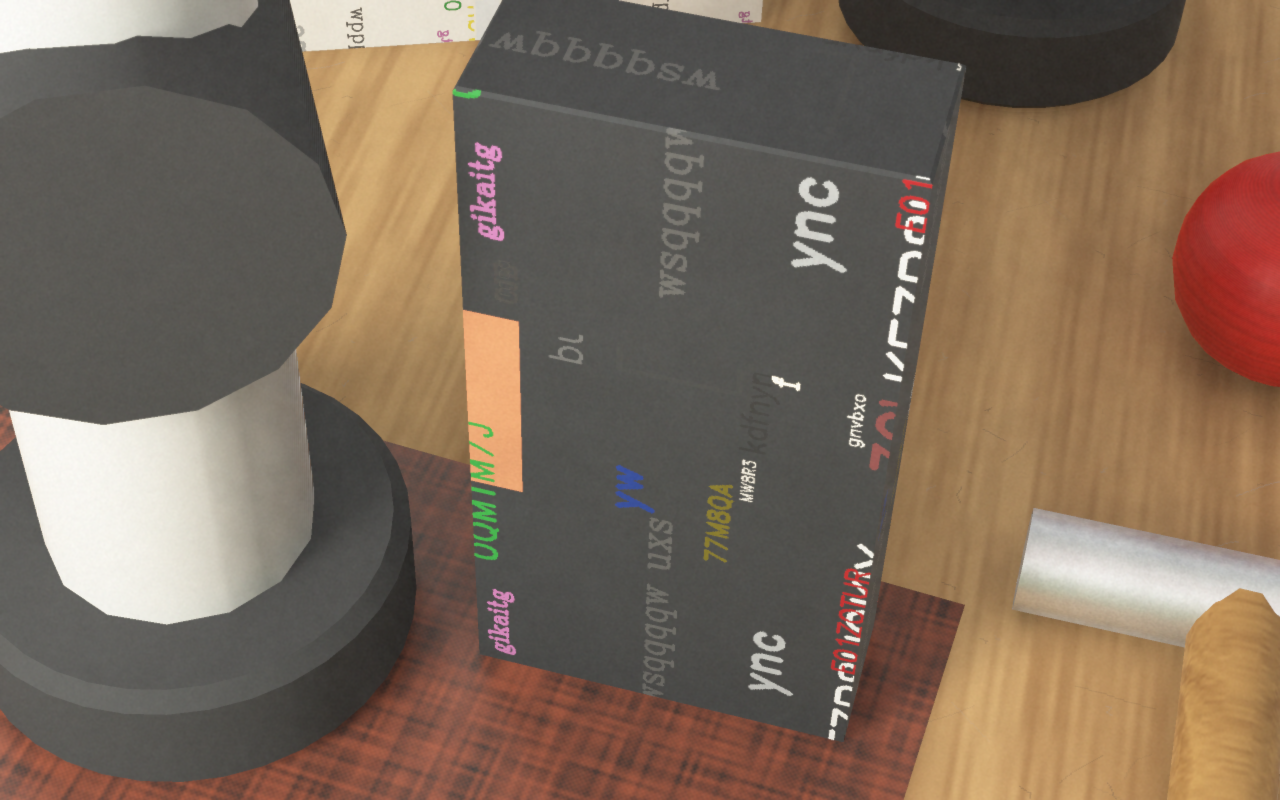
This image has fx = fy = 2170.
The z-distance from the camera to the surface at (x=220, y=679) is forty-nine centimetres.
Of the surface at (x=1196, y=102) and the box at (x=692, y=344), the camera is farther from the surface at (x=1196, y=102).
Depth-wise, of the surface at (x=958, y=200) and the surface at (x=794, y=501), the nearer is the surface at (x=794, y=501).
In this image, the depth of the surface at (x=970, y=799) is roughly fifty-two centimetres.
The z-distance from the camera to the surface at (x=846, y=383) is forty-four centimetres.
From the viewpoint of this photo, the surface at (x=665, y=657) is fifty-two centimetres away.
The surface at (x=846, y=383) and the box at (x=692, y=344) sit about three centimetres from each other.
